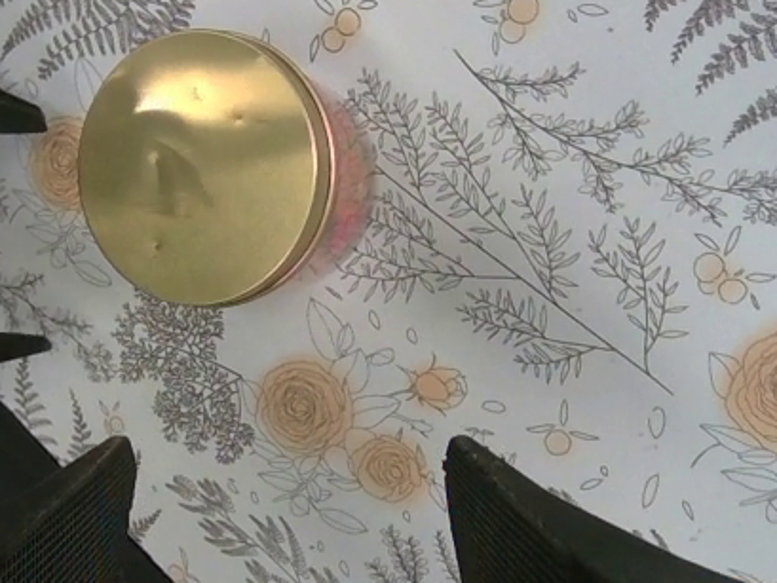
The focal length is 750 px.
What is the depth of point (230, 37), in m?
0.213
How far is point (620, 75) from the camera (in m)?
0.240
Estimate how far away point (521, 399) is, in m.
0.270
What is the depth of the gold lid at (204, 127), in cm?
22.0
